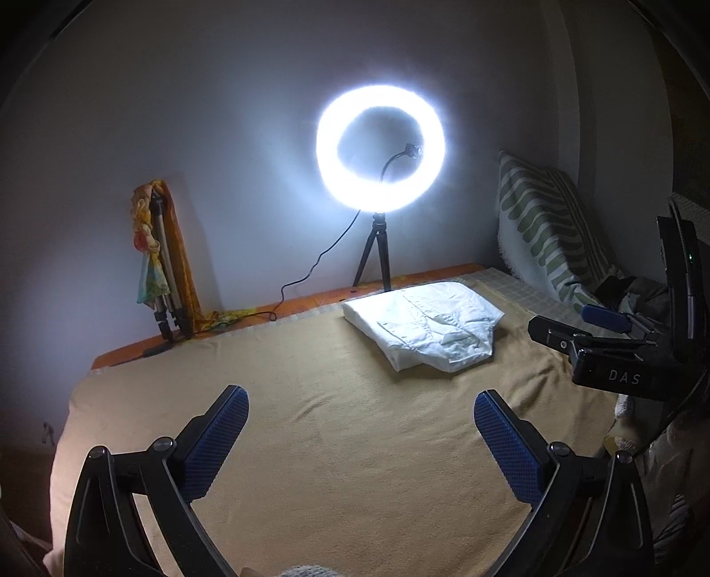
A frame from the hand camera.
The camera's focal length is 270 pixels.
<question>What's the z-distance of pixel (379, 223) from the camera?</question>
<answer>60.3 centimetres.</answer>
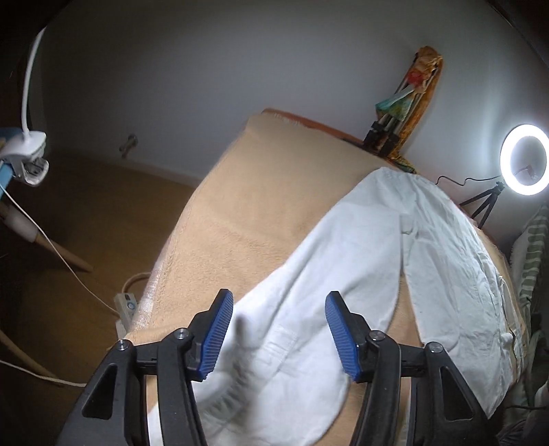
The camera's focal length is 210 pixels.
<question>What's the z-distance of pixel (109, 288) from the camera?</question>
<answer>43.3 centimetres.</answer>
